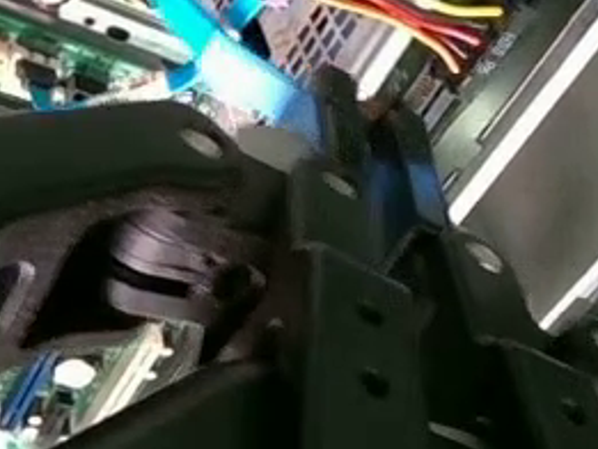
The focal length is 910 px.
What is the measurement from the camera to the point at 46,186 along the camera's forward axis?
0.09 metres

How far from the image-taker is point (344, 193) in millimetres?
122

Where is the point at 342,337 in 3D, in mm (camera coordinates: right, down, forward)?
(4, 11, 89)

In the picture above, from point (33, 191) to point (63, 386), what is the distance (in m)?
0.36

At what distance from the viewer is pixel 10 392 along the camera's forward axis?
43.1 centimetres

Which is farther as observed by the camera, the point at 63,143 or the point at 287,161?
the point at 287,161

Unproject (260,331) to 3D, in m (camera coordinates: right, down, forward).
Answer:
(-0.004, 0.012, 0.102)

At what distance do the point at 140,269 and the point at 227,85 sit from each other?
0.181 feet

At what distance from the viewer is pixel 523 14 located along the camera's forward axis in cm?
18.6

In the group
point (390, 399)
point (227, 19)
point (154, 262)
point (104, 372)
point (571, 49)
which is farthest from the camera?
point (104, 372)

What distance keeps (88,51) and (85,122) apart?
23.6 cm

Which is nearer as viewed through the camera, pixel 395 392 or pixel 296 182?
pixel 395 392

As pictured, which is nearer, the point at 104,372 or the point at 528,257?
the point at 528,257

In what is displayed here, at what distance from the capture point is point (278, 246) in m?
0.11

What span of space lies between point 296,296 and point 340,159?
41mm

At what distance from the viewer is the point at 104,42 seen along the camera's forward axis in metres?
0.33

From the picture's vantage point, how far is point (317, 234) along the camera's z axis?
10.9 centimetres

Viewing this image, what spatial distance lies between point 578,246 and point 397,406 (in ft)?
0.64

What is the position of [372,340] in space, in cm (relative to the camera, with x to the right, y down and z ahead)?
(0.7, 1.1, 9.0)

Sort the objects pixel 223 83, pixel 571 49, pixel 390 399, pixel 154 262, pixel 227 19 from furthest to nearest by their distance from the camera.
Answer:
pixel 227 19 > pixel 571 49 > pixel 223 83 > pixel 154 262 > pixel 390 399

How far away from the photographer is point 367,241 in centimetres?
11.3

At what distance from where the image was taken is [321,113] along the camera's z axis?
145 mm

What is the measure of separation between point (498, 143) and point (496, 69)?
0.02 m
